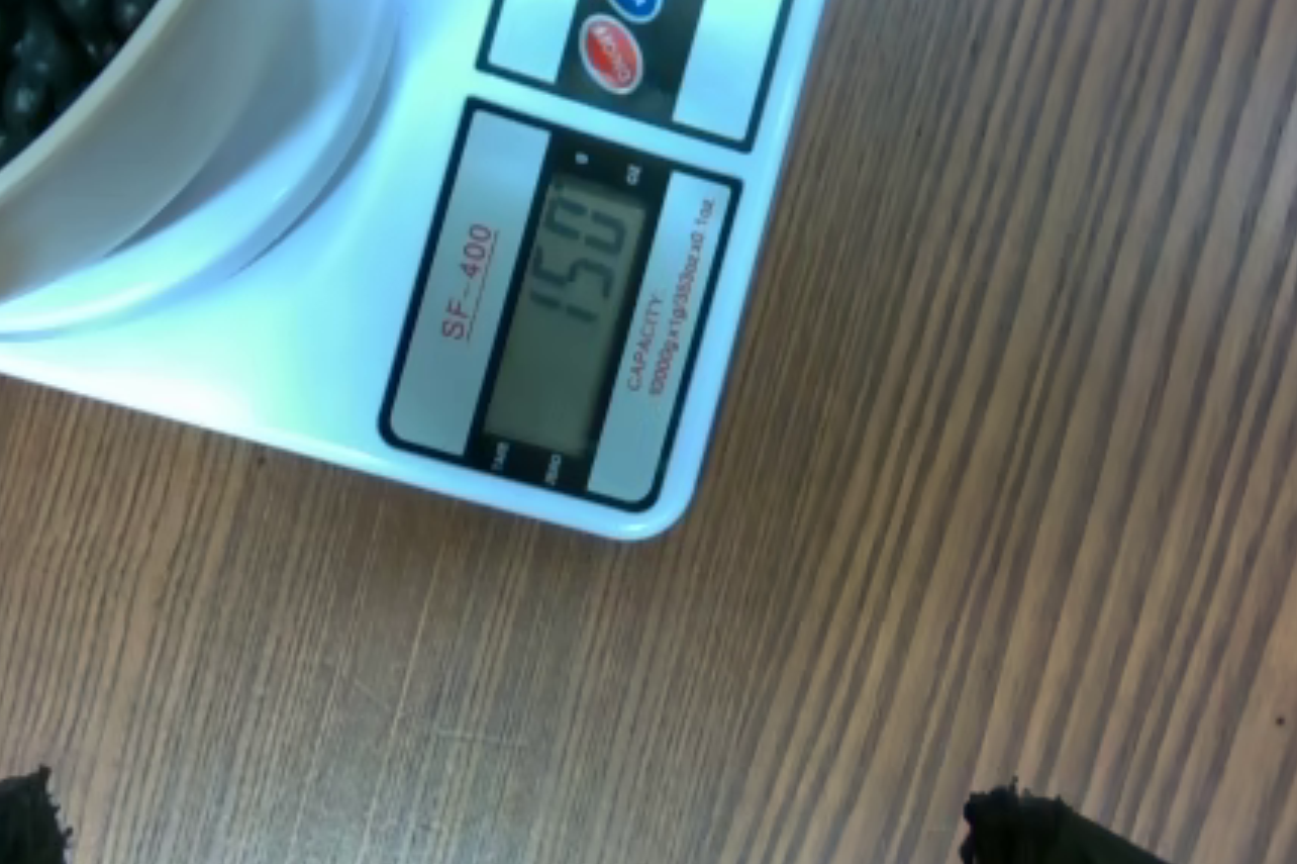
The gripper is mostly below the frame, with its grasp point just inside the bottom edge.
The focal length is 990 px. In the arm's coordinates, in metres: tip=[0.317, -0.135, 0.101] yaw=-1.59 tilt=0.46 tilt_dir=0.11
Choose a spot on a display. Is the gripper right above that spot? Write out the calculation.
Display: pixel (571, 310)
Spot straight below the gripper: (571, 652)
Error right in the picture ≈ 0.000 m
Error up in the picture ≈ 0.068 m
Picture right, in the arm's axes = (cos(yaw), sin(yaw)) = (cos(-1.59), sin(-1.59)) = (-0.019, -1.000)
Picture up, in the arm's axes = (-sin(yaw), cos(yaw)) = (1.000, -0.019)
Move = error right × picture right + error up × picture up = 0.000 × (-0.019, -1.000) + 0.068 × (1.000, -0.019) = (0.068, -0.001) m
New position = tip + move = (0.317, -0.135) + (0.068, -0.001) = (0.385, -0.136) m
Distance to move = √(0.068² + (-0.001)²) = 0.068 m
Lined up (within 0.02 m)? 0.068 ≥ 0.02, so no
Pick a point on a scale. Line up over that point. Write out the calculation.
Scale: pixel (428, 295)
Spot straight below the gripper: (571, 652)
Error right in the picture ≈ -0.027 m
Error up in the picture ≈ 0.070 m
Picture right, in the arm's axes = (cos(yaw), sin(yaw)) = (cos(-1.59), sin(-1.59)) = (-0.019, -1.000)
Picture up, in the arm's axes = (-sin(yaw), cos(yaw)) = (1.000, -0.019)
Move = error right × picture right + error up × picture up = -0.027 × (-0.019, -1.000) + 0.070 × (1.000, -0.019) = (0.071, 0.026) m
New position = tip + move = (0.317, -0.135) + (0.071, 0.026) = (0.388, -0.109) m
Distance to move = √(0.071² + 0.026²) = 0.076 m
Lined up before the move (within 0.02 m)? 0.076 ≥ 0.02, so no
